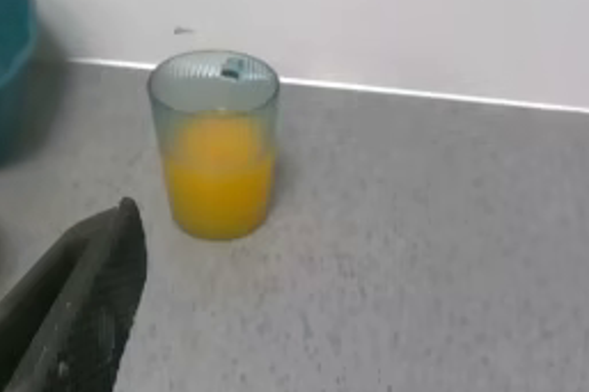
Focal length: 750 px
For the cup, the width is 2.9 inches.
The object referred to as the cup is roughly 5.2 inches long.
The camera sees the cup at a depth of 18.4 inches.
